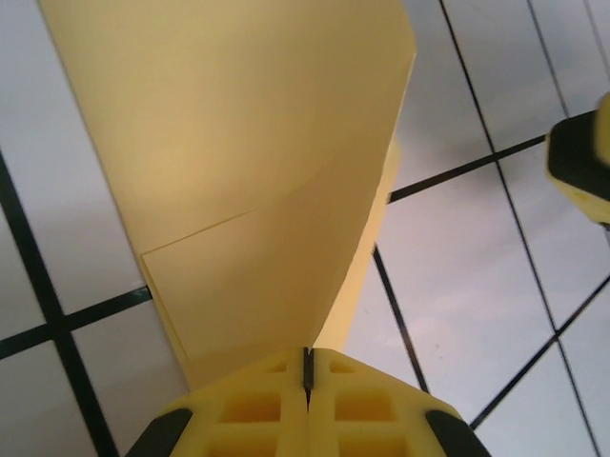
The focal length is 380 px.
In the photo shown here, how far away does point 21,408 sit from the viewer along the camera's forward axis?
3.23 inches

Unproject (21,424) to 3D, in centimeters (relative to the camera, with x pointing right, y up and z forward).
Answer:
(-6.2, -4.2, 8.2)

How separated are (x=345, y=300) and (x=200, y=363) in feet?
0.175

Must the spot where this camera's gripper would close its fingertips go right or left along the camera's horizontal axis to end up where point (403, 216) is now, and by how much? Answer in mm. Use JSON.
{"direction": "right", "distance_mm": 39}

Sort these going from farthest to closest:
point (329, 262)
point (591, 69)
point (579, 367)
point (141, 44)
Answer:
point (591, 69), point (579, 367), point (329, 262), point (141, 44)

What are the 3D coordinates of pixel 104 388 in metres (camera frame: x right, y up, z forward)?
(-0.048, -0.038, 0.091)

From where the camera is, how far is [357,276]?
0.136 metres

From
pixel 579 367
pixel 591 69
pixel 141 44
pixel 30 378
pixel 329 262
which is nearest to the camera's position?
pixel 30 378

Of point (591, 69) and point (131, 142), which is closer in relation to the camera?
point (131, 142)

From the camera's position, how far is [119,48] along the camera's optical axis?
4.11 inches

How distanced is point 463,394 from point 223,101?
0.146m

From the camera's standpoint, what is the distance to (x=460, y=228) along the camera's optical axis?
171 millimetres

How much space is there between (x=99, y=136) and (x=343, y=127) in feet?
0.270

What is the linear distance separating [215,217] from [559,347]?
19.5 centimetres

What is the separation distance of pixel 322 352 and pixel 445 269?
93 mm

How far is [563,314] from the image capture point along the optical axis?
0.676ft

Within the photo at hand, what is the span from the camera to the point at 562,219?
0.730 feet

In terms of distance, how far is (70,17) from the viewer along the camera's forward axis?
0.100 metres

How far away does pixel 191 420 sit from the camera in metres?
0.061

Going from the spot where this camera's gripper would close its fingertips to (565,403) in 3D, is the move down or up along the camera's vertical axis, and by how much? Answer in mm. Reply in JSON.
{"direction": "down", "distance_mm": 55}

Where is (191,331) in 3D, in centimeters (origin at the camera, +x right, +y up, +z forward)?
(-3.0, -2.7, 10.2)

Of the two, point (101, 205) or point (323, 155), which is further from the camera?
point (323, 155)

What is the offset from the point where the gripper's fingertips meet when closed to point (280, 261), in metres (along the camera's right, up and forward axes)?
(-0.008, 0.025, 0.024)

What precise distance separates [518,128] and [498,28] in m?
0.062

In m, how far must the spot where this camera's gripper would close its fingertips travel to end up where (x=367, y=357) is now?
0.046

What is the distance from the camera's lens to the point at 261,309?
112mm

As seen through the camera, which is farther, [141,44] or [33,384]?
[141,44]
